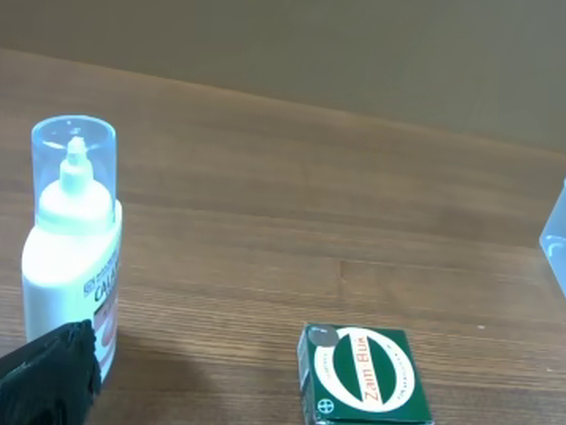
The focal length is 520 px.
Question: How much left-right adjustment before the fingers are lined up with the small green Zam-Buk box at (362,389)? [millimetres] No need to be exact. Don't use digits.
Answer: Right eight millimetres.

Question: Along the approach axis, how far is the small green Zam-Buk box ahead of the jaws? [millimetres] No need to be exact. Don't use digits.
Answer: One hundred twelve millimetres.

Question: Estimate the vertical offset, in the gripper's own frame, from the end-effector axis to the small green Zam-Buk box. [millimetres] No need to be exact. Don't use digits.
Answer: Down one hundred forty-three millimetres.

